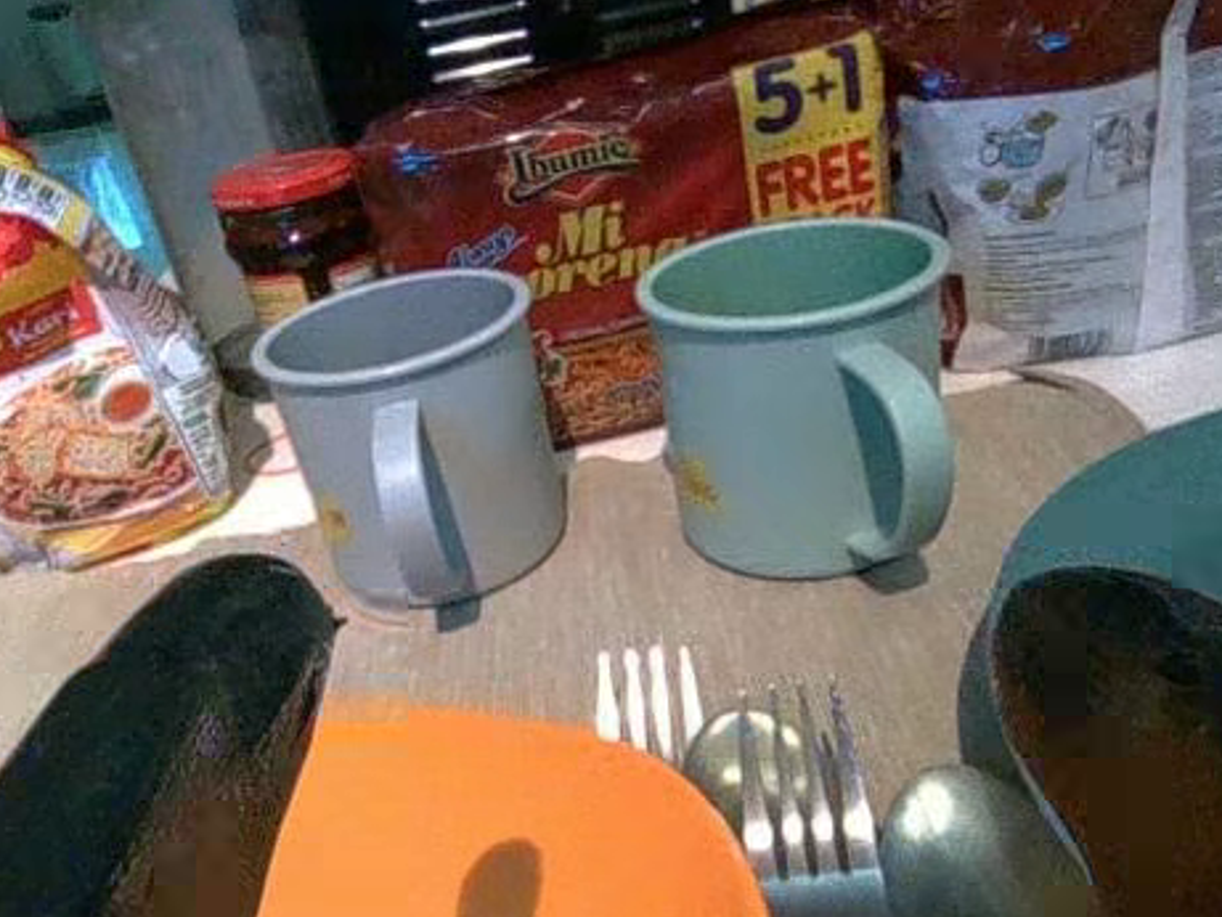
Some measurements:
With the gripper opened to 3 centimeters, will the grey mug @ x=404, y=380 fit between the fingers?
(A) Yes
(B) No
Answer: B
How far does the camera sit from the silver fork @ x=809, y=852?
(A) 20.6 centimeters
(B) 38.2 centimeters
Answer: A
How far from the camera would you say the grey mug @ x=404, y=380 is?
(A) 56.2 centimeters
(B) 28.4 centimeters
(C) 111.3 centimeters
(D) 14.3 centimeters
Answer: B
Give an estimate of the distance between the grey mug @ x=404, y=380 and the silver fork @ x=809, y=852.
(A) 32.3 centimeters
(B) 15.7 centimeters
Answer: B
